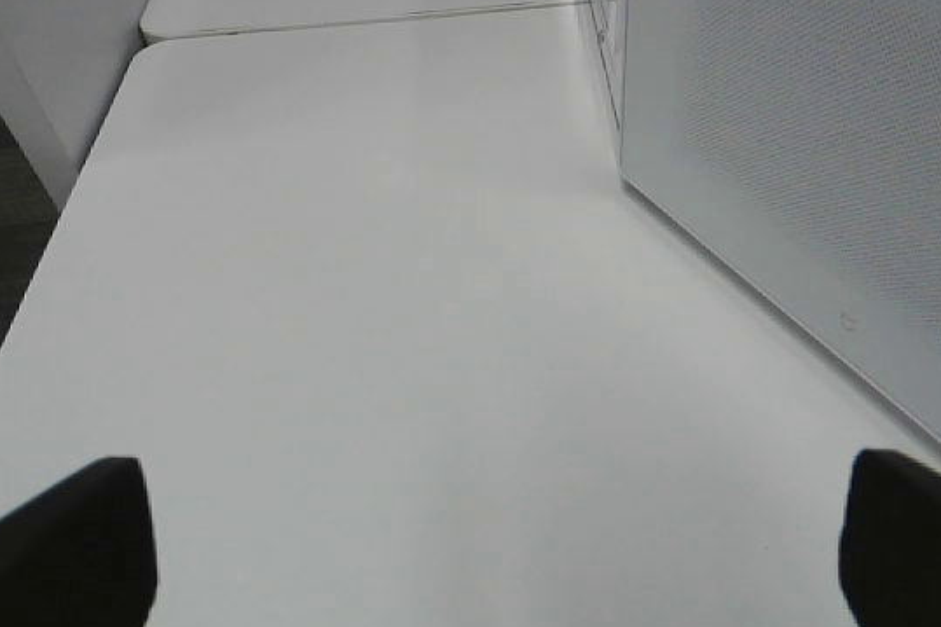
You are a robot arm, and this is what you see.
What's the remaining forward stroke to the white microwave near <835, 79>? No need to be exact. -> 26 cm
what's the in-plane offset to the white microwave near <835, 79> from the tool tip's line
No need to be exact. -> right by 14 cm, then up by 3 cm
